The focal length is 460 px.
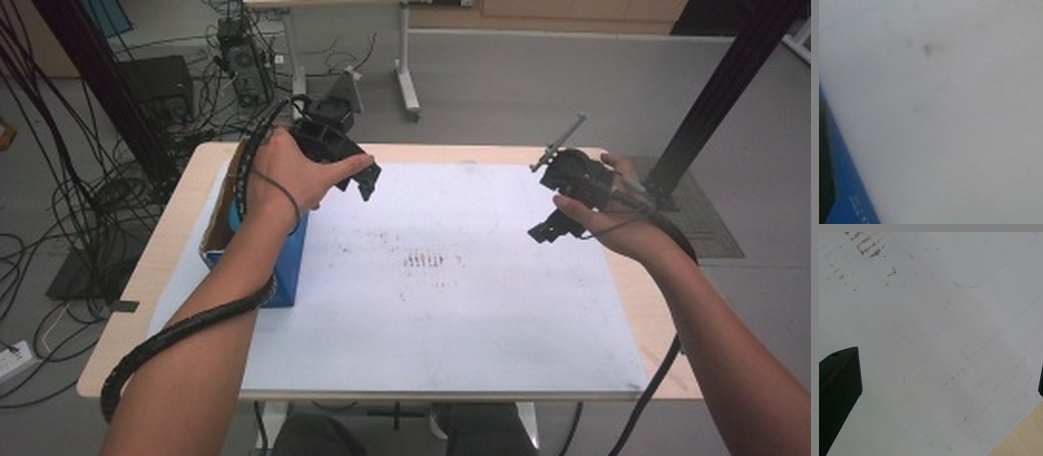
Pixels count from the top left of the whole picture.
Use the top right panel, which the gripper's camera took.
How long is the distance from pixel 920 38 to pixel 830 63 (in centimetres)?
6.5

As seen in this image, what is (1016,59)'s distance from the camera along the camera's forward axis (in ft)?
1.025

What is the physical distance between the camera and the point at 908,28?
0.318m

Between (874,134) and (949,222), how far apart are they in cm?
8.1

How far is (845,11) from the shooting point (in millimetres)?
322

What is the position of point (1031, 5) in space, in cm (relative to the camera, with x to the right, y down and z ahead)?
(7.0, -7.5, 31.0)

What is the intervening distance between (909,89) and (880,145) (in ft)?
0.146

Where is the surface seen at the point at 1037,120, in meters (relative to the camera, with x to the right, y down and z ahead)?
(0.075, 0.006, 0.313)

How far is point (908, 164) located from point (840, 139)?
0.161 ft

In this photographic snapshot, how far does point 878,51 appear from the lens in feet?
1.053

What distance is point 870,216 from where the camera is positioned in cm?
31.3

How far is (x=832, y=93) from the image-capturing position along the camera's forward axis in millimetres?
325

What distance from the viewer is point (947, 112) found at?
0.319 meters

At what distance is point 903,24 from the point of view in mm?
318

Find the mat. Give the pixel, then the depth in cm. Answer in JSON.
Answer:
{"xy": [1004, 51], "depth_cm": 31.3}
